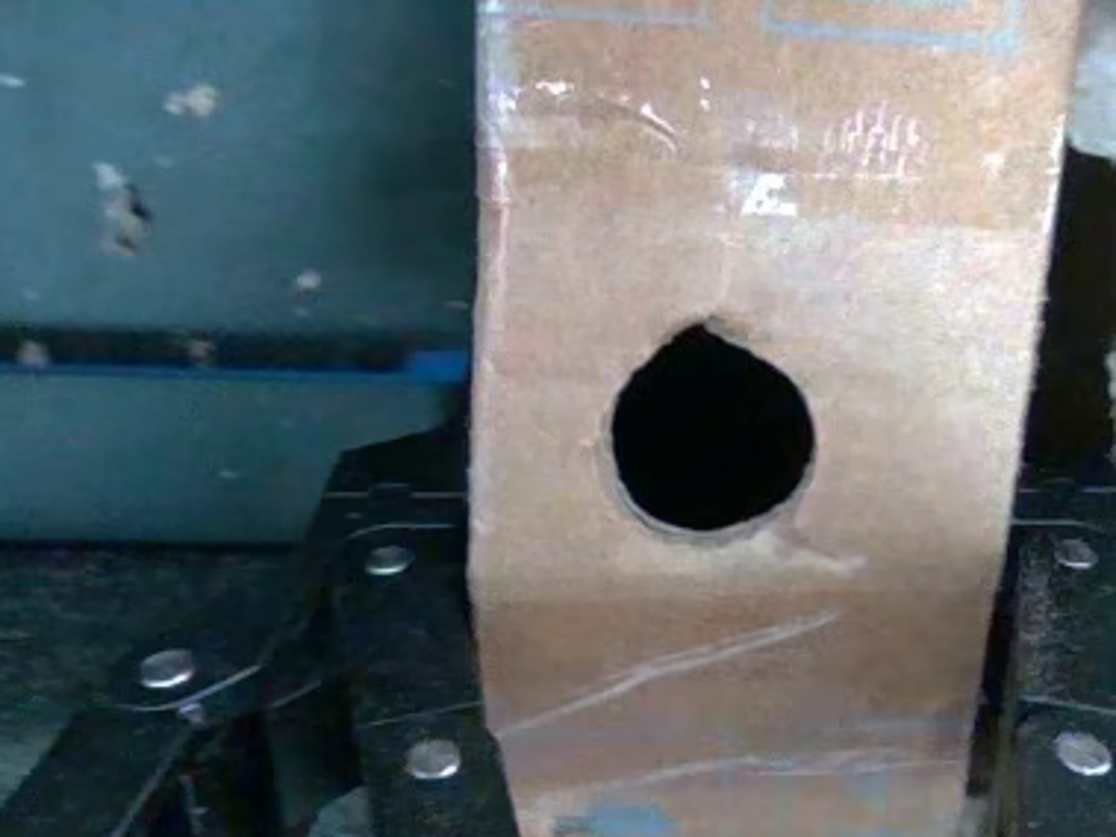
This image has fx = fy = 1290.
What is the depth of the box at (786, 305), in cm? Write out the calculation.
True span ≈ 4.8 cm
Edge pixels: (477, 299), (1039, 310)
Apparent span = √((1039 - 477)² + (310 - 299)²) = 562 px
Distance from the camera = focal length × true span / apparent span = 1290 × 4.8 / 562 = 11.0 cm
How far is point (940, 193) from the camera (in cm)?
10.7
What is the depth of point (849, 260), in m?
0.108
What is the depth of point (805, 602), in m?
0.116
